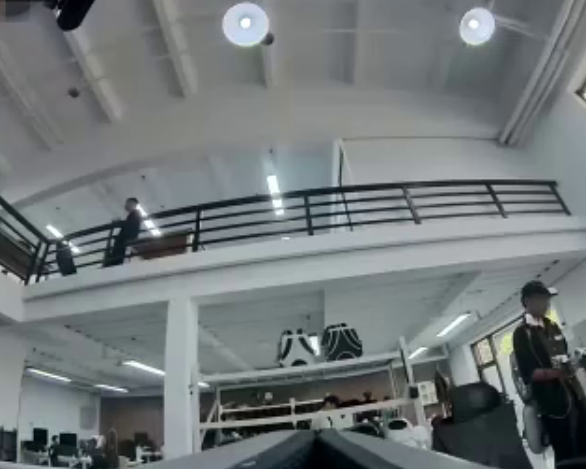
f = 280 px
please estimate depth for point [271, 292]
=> Roughly 8.9 feet from the viewpoint.
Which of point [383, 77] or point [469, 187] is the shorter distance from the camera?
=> Point [469, 187] is closer.
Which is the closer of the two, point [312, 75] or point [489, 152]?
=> The nearer one is point [489, 152].
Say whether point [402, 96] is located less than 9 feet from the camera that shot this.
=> no
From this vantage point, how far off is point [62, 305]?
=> Depth: 9.0 feet.
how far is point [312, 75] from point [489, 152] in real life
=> 10.7 feet or so.
